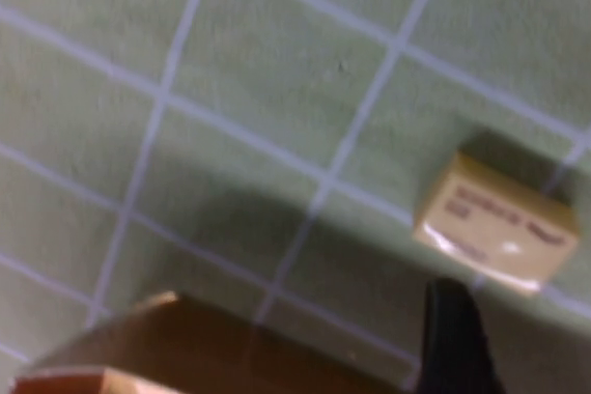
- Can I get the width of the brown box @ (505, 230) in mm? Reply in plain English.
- Probably around 23 mm.
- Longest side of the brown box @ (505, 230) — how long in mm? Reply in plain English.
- Around 33 mm long.
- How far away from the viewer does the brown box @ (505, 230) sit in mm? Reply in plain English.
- It's roughly 143 mm from the lens.
